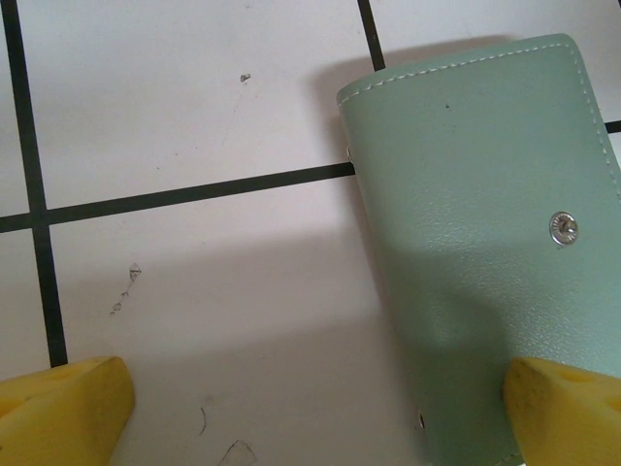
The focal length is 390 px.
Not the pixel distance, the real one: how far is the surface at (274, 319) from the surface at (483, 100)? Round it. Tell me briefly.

Approximately 8cm.

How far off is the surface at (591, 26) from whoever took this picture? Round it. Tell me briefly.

Looks like 13cm.

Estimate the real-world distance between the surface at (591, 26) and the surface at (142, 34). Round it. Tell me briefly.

It's about 15cm.

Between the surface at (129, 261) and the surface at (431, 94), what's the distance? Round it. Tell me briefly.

Estimated: 9cm.

